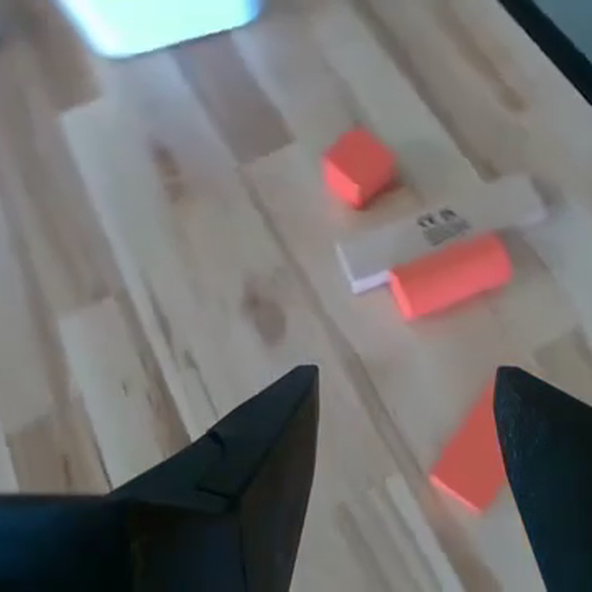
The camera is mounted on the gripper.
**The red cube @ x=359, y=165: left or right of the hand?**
Easy: left.

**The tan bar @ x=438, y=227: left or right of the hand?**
Easy: right.

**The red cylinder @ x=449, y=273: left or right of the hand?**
Easy: right.

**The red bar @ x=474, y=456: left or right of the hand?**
Easy: right.

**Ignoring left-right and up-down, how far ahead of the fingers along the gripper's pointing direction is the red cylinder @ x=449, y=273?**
Something like 0.172 m.

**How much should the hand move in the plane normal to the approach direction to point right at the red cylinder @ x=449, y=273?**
Move 0.033 m to the right and 0.027 m down.

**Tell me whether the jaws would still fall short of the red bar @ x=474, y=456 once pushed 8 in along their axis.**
No.

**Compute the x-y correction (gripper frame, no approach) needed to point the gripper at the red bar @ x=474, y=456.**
In gripper coordinates, pointing the fingers straight at the red bar @ x=474, y=456 calls for a shift of 0.042 m to the right and 0.104 m down.

